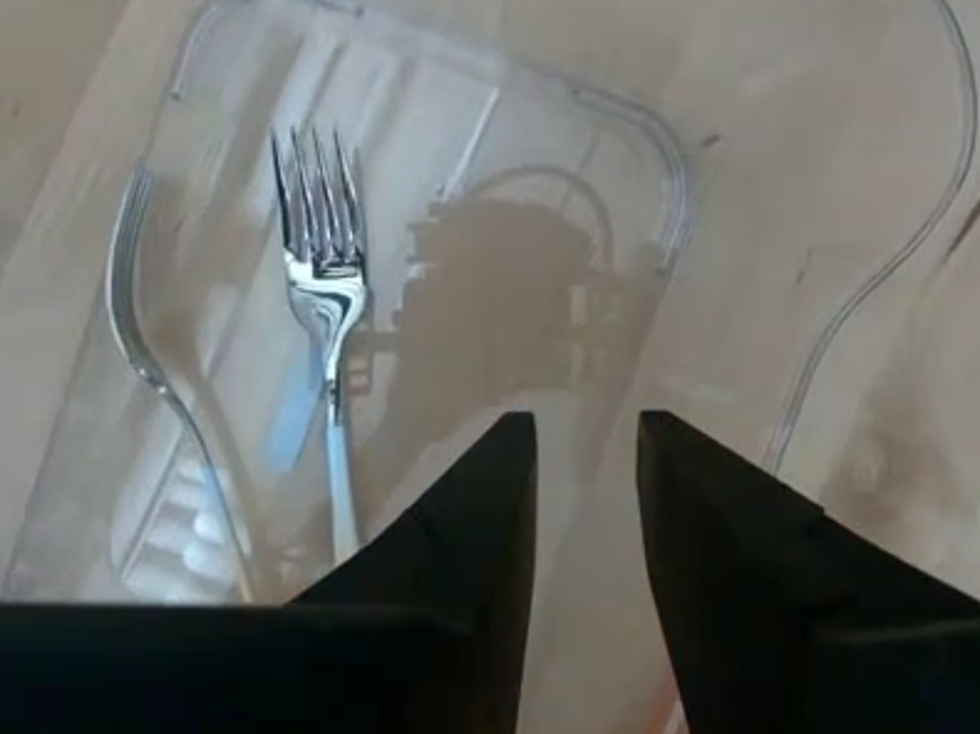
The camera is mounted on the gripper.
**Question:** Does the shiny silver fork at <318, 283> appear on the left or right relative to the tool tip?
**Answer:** With respect to the fingers, the shiny silver fork at <318, 283> is located on the left.

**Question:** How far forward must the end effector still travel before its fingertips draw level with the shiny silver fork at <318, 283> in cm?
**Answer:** Projected onto the approach axis, the distance from the fingertips to the shiny silver fork at <318, 283> comes to 11.3 cm.

